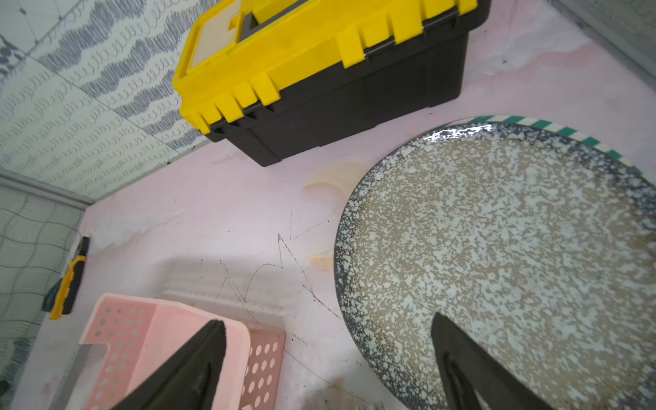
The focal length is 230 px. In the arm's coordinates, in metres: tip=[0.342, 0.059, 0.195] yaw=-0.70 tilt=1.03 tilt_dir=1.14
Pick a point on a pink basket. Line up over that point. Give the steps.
Pink basket: pixel (144, 328)
Going straight down, the gripper lands at: (394, 337)
Offset right in the image: about -0.397 m
Offset up in the image: about 0.011 m
Image right, in the arm's axes = (cos(yaw), sin(yaw)) = (cos(-0.70), sin(-0.70)) = (0.765, -0.644)
Image up, in the arm's axes = (-sin(yaw), cos(yaw)) = (0.644, 0.765)
Move = offset right * image right + offset up * image up = -0.397 * (0.765, -0.644) + 0.011 * (0.644, 0.765) = (-0.297, 0.264) m
Goal = tip + move = (0.342, 0.059) + (-0.297, 0.264) = (0.045, 0.323) m
Distance to move = sqrt((-0.297)^2 + 0.264^2) = 0.397 m
Lined up to begin with (within 0.02 m)? 0.397 >= 0.02, so no
